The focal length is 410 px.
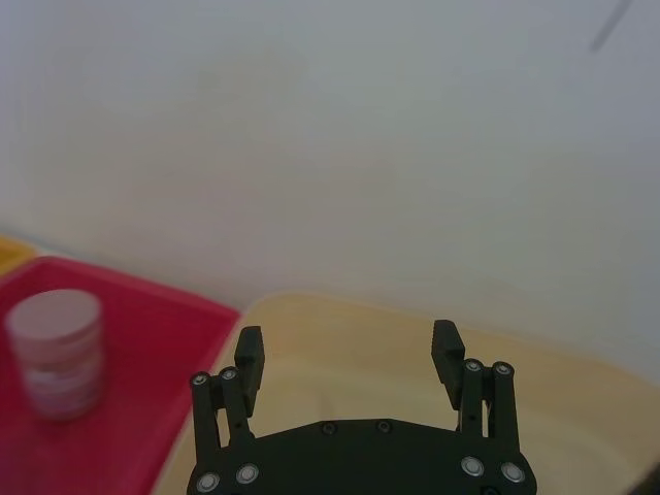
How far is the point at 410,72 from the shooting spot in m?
0.290

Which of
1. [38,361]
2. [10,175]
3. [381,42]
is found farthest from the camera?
[10,175]

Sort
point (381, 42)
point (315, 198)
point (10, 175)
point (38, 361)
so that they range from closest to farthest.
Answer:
point (38, 361)
point (381, 42)
point (315, 198)
point (10, 175)

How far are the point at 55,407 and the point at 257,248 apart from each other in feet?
0.645

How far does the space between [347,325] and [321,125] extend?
6.58 inches

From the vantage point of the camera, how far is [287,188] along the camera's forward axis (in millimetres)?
353

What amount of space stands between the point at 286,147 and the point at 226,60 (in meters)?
0.080

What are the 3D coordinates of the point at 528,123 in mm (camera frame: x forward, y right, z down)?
(292, 143, -90)

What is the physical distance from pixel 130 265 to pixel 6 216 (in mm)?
150

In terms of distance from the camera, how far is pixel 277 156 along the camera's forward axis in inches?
13.39

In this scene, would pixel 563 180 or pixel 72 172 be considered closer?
pixel 563 180

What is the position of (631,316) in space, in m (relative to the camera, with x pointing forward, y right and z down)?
(0.346, 0.259, 0.059)

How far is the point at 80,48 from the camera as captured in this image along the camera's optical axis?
1.087 ft

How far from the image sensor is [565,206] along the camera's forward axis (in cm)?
31.5

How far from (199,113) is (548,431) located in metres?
0.411

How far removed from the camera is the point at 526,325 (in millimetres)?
370

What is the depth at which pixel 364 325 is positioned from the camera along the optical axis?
0.348 m

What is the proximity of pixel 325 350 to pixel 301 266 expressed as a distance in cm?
8.1

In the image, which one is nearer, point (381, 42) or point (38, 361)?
point (38, 361)

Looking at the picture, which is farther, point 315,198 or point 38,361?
point 315,198

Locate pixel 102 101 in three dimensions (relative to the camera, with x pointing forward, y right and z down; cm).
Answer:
(35.0, -20.0, -12.7)

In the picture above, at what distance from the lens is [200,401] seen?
14.1 centimetres

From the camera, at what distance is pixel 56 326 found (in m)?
0.247
